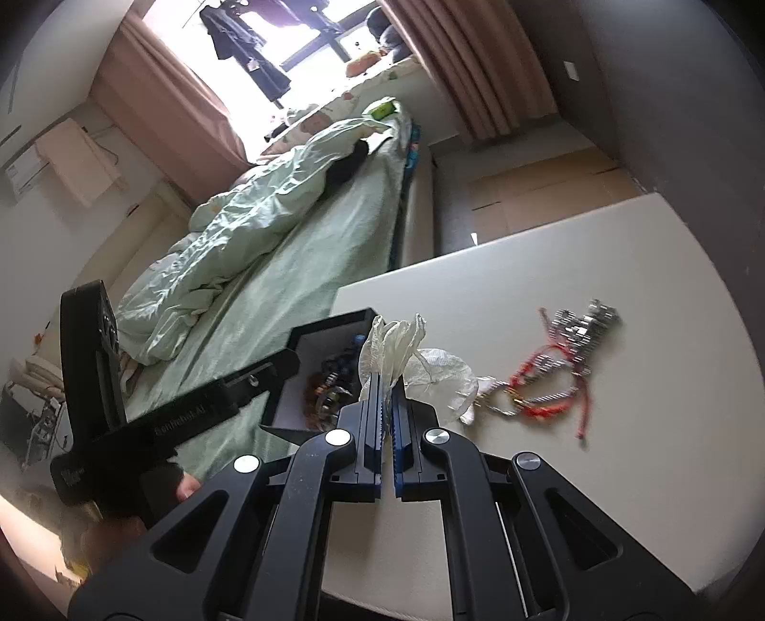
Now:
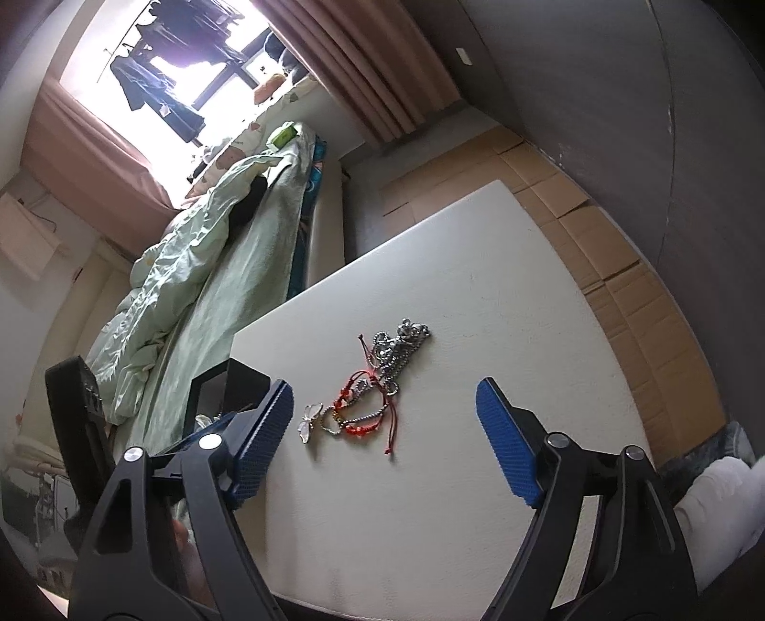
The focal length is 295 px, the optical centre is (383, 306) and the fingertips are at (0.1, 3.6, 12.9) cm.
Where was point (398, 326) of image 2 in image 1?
[589, 305]
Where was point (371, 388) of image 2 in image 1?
[559, 366]
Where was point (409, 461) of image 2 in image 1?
[602, 447]
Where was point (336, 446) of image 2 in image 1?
[507, 429]
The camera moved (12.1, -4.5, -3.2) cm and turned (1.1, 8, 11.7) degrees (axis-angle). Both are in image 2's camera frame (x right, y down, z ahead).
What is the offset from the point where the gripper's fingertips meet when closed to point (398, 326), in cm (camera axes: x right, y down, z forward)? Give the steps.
Match in image 1: (589, 305)
Lens distortion: too large to triangulate
Depth by eye ≈ 24.4 cm
Right of the camera = (x - centre x) * depth / focal length = (398 - 383) * 24.4 / 295 = 1.2 cm
Down from the camera = (y - centre y) * depth / focal length = (326 - 306) * 24.4 / 295 = 1.7 cm
Offset = (right, down, depth) - fingertips = (1.2, 1.7, 24.4) - (0.1, 3.6, 12.9) = (1.1, -1.9, 11.5) cm
Between the fingers? no
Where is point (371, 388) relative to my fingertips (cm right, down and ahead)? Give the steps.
Match in image 1: (559, 366)
Lens distortion: too large to triangulate
Depth by eye ≈ 24.1 cm
Right of the camera ≈ -1.0 cm
Down from the camera ≈ 6.9 cm
Offset = (right, down, depth) - fingertips = (-1.0, 6.9, 24.1) - (0.1, 3.6, 12.9) = (-1.1, 3.3, 11.2) cm
Between the fingers? no
